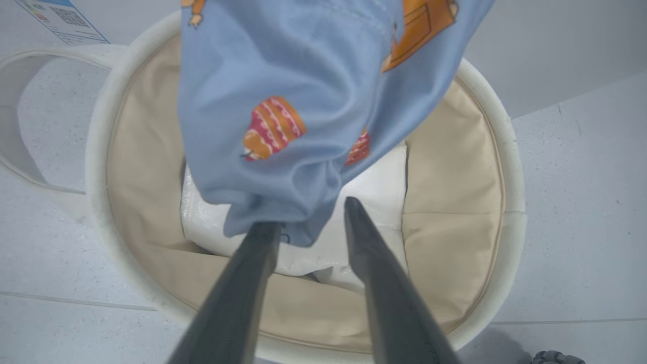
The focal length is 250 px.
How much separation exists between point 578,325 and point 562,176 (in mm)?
299

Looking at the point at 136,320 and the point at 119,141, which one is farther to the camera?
the point at 136,320

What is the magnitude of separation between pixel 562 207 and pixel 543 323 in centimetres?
22.8

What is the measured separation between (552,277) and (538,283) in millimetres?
36

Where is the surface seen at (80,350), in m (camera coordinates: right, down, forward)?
(-0.325, 0.235, 0.316)

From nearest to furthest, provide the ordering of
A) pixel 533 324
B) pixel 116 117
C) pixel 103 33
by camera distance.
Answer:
pixel 116 117 < pixel 103 33 < pixel 533 324

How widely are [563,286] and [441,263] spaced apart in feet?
1.51

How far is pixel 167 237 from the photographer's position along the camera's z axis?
0.705 feet

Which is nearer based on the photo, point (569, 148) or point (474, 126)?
point (474, 126)

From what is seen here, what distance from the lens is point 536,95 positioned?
0.841ft

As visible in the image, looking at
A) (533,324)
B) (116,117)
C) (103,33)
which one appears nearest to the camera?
(116,117)

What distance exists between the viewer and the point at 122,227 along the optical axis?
0.17 m

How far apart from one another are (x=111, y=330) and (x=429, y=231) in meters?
0.43

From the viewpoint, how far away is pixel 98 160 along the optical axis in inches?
6.23

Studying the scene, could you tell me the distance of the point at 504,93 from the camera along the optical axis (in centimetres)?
26.0

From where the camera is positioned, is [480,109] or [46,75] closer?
[480,109]

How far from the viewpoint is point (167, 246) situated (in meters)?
0.21

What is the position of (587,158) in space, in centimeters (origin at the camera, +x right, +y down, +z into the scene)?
(57.9, -4.0, 51.0)

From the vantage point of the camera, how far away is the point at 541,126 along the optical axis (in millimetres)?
493

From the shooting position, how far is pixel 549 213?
474mm

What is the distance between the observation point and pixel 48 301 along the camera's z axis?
1.038 ft

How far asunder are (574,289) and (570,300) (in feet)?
0.08

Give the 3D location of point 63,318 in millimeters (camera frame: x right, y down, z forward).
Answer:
(-348, 193, 317)
